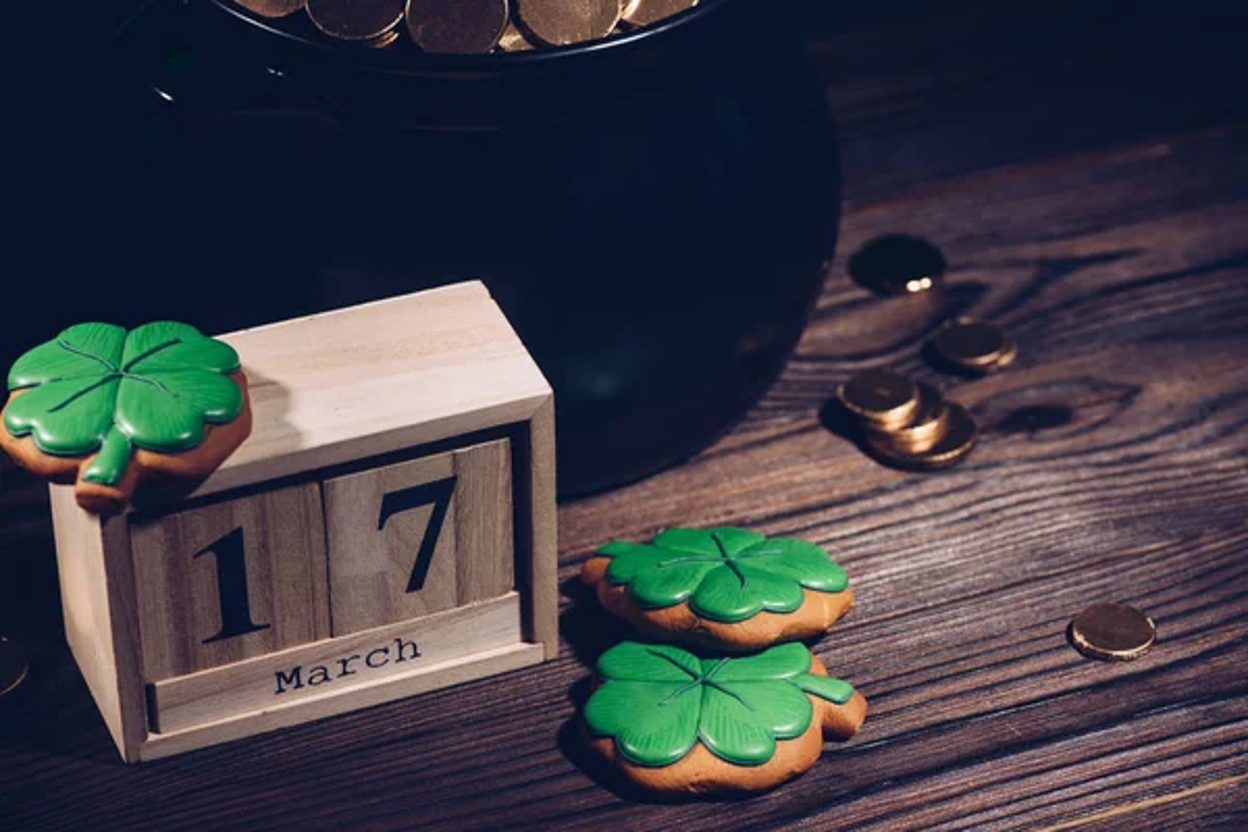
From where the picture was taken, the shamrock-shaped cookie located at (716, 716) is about 29.5in away.
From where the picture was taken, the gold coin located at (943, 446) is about 34.6in away.
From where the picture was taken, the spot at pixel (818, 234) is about 33.0in away.
